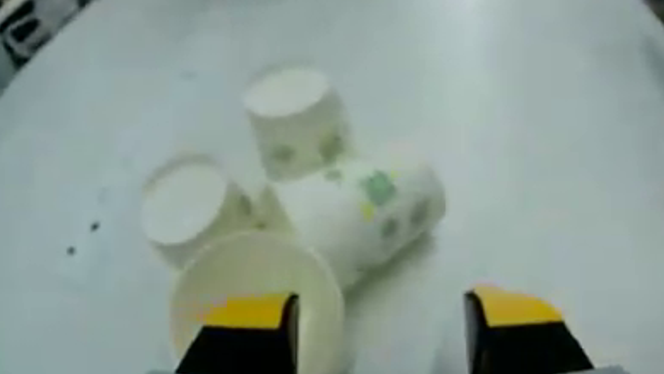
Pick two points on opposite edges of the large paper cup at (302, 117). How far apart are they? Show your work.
Physical size ≈ 5.3 cm
Edge pixels: (253, 132), (341, 106)
Apparent size = √((341 − 253)² + (132 − 106)²) = 92 px
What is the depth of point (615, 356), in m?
0.151
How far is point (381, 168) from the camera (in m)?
0.192
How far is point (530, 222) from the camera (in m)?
0.220
